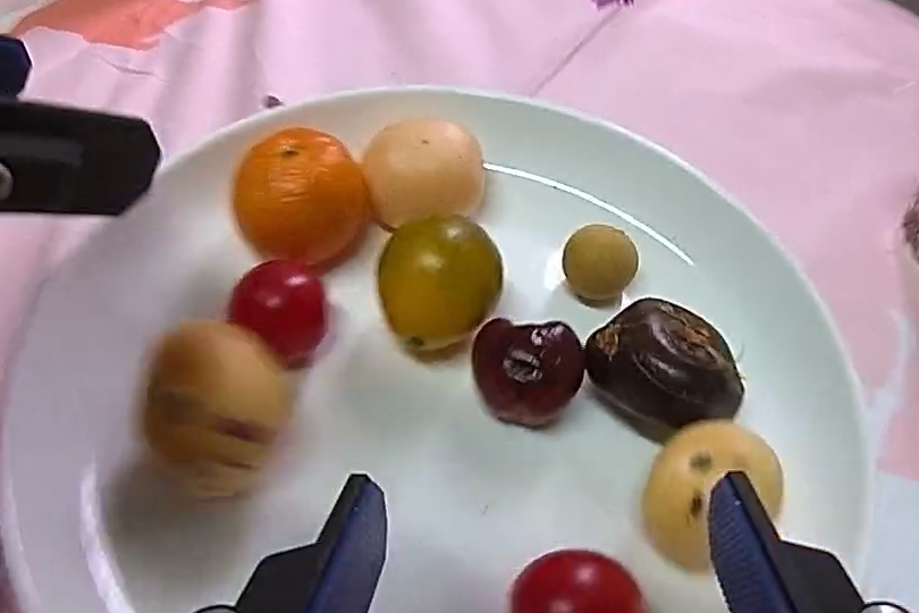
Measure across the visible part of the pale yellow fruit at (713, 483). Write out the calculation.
Real span ≈ 3.9 cm
Endpoints: (648, 534), (766, 443)
Span in pixels = √((766 − 648)² + (534 − 443)²) = 149 px
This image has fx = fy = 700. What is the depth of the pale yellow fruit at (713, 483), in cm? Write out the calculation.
Distance from the camera = focal length × real span ÷ span in pixels = 700 × 3.9 ÷ 149 = 18.3 cm
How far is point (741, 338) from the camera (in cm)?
23.0
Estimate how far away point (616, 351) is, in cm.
19.9
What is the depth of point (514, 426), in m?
0.208
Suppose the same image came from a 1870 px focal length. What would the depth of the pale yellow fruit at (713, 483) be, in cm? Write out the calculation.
Distance from the camera = focal length × real span ÷ span in pixels = 1870 × 3.9 ÷ 149 = 48.9 cm
